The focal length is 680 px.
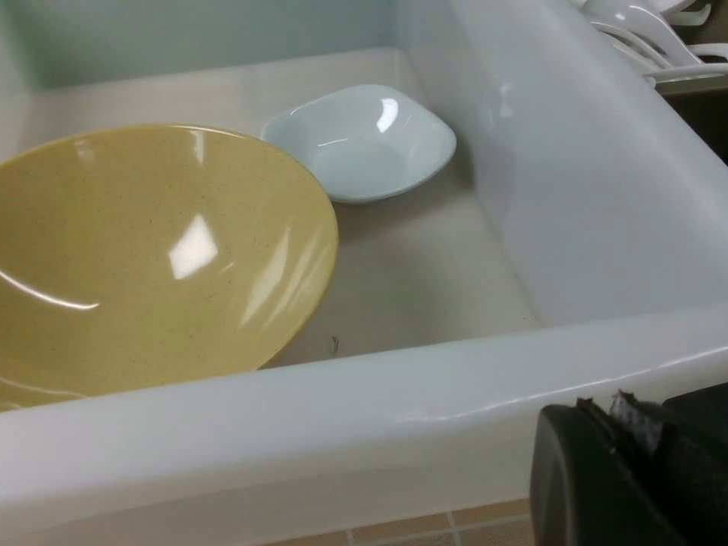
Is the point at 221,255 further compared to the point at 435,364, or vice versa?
the point at 221,255

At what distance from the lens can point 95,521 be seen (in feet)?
0.691

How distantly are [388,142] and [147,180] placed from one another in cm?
19.1

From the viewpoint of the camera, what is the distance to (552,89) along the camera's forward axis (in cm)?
36.5

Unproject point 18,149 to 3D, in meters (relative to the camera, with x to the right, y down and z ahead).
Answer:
(-0.277, -0.099, 0.544)

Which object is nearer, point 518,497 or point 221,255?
point 518,497

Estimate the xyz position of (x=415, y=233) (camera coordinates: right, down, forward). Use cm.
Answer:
(3.5, -2.7, 46.1)

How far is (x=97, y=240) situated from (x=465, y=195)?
0.249 m

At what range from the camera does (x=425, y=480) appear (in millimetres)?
269

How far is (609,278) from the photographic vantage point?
1.063ft

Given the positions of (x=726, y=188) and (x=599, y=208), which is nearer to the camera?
(x=726, y=188)

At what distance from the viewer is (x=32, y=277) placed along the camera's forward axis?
0.384 m

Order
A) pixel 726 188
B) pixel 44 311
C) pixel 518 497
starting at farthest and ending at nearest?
pixel 44 311 > pixel 518 497 > pixel 726 188

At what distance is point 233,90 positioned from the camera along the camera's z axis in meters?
0.602

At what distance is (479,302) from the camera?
16.42 inches

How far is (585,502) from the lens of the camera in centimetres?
8.9

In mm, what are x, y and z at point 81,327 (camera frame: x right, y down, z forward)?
(-161, 31, 386)

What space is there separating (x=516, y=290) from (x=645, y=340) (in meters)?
0.212

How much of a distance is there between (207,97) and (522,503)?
431 millimetres

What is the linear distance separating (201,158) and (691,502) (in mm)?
358

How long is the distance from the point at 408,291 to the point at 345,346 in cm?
5.8

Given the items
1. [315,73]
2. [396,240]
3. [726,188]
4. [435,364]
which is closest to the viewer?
[435,364]

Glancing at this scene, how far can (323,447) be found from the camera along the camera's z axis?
0.195 metres
